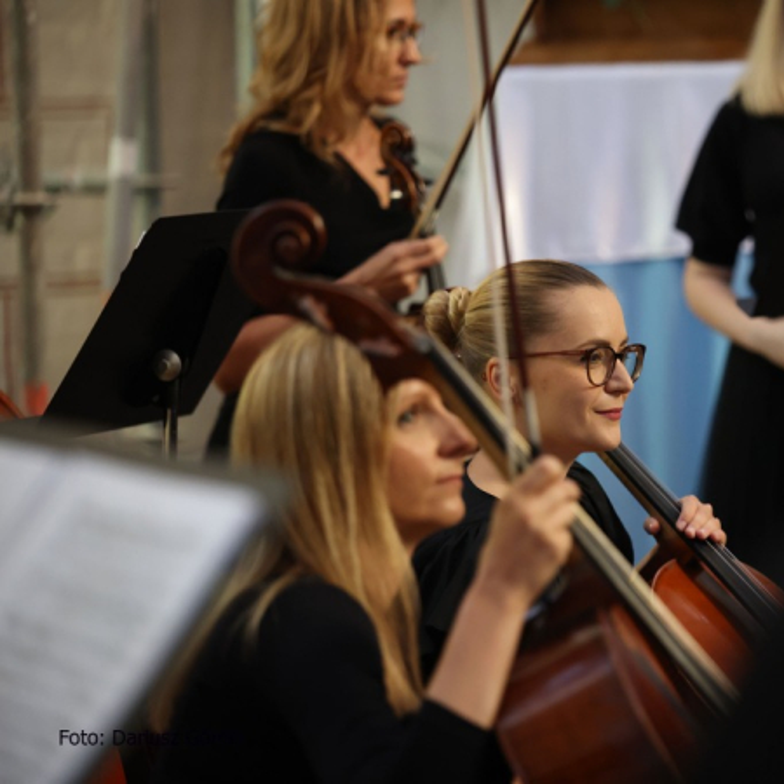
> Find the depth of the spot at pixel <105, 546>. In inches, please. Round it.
69 in.
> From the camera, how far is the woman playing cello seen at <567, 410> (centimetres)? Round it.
265 cm.
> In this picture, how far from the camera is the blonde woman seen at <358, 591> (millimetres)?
2216 mm.
